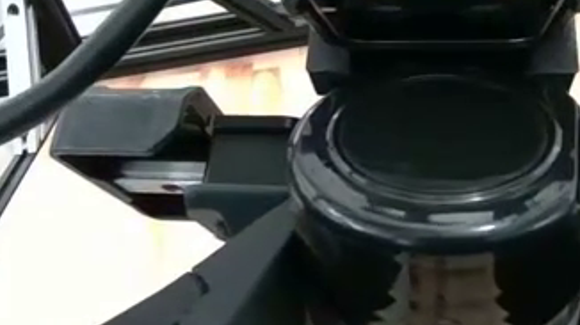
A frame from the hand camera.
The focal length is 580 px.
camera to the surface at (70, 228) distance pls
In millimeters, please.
458 mm
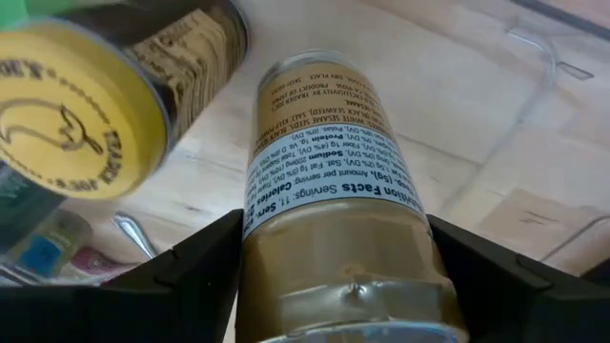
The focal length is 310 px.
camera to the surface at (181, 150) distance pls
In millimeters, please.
226 mm
